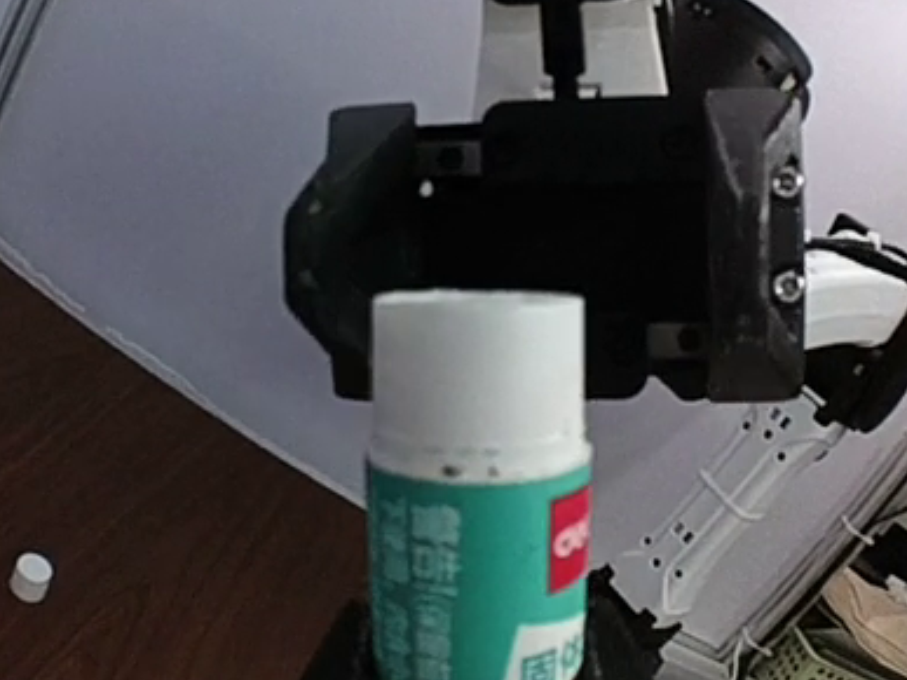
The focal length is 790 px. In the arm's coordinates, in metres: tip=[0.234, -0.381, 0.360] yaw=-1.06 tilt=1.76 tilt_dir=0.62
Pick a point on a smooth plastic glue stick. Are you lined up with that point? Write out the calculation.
Smooth plastic glue stick: pixel (476, 467)
Where the gripper would land if lowered straight down: below the picture
Gap right in the picture ~ -0.018 m
Gap up in the picture ~ -0.020 m (as if seen from straight overhead; perspective puts the point's pixel above the landing spot)
Picture right, in the arm's axes = (cos(yaw), sin(yaw)) = (cos(-1.06), sin(-1.06)) = (0.489, -0.872)
Picture up, in the arm's axes = (-sin(yaw), cos(yaw)) = (0.872, 0.489)
Move = gap right * picture right + gap up * picture up = -0.018 * (0.489, -0.872) + (-0.020) * (0.872, 0.489) = (-0.026, 0.006) m
New position = tip + move = (0.234, -0.381) + (-0.026, 0.006) = (0.208, -0.375) m
Length of the move = sqrt((-0.026)**2 + 0.006**2) = 0.027 m
Lined up (within 0.02 m)? 0.027 >= 0.02, so no
